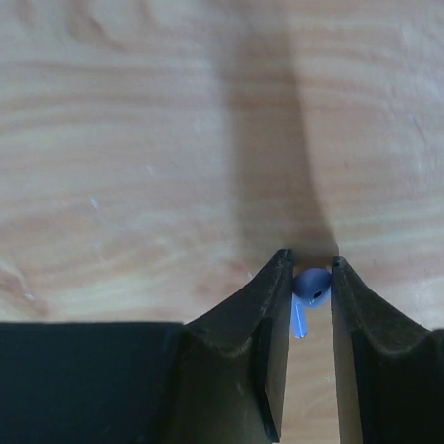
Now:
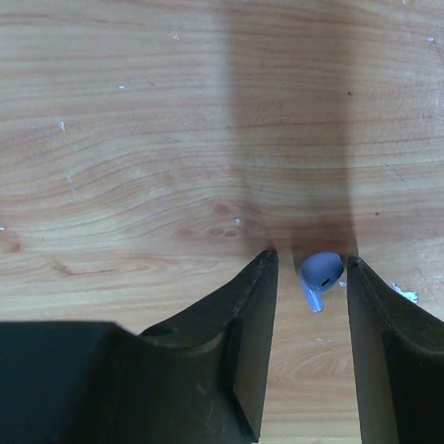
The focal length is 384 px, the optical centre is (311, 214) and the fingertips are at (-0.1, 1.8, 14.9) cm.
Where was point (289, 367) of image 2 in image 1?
[300, 407]
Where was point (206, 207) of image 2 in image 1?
[222, 266]
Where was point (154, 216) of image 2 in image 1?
[174, 276]
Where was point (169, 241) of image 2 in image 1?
[188, 297]
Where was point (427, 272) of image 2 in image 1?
[422, 308]
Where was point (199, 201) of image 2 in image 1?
[215, 261]
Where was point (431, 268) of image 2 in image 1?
[426, 305]
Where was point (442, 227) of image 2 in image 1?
[432, 269]
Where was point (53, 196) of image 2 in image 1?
[82, 264]
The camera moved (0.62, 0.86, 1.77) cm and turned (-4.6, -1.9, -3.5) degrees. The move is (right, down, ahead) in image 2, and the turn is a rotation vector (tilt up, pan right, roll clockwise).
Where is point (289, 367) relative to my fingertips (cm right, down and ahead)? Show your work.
In image 1: (300, 407)
Lens distortion: small, but the parallax is too slight for a reliable depth
Estimated depth ≈ 19.7 cm
Right of the camera = (x − centre x) × depth / focal length = (289 − 311) × 19.7 / 384 = -1.1 cm
Down from the camera = (y − centre y) × depth / focal length = (367 − 214) × 19.7 / 384 = 7.8 cm
From the fingertips = (right, down, depth) − fingertips = (-1.1, 7.8, 19.7) − (-0.1, 1.8, 14.9) = (-1.0, 6.0, 4.8) cm
Between the fingers? no
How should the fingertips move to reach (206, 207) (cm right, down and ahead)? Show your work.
In image 1: (222, 266)
Lens distortion: small
With the camera's turn undone = (222, 266) rotated by (4.6, 1.9, 3.5) degrees = (234, 230)
Parallax in x = 234 − 206 = 28 px
Pixels from centre = 234 − 311 = -77 px
Depth = (focal length × move right − pixels from centre × move ahead) / parallax = (384 × 0.62 − (-77) × 1.77) / 28 = (238.08 − (-136.29)) / 28 = 374.37 / 28 = 13.4 cm
Right of the camera = (x − centre x) × depth / focal length = (206 − 311) × 13.4 / 384 = -3.7 cm
Down from the camera = (y − centre y) × depth / focal length = (207 − 214) × 13.4 / 384 = -0.2 cm
From the fingertips = (right, down, depth) − fingertips = (-3.7, -0.2, 13.4) − (-0.1, 1.8, 14.9) = (-3.6, -2.0, -1.5) cm
Between the fingers? no
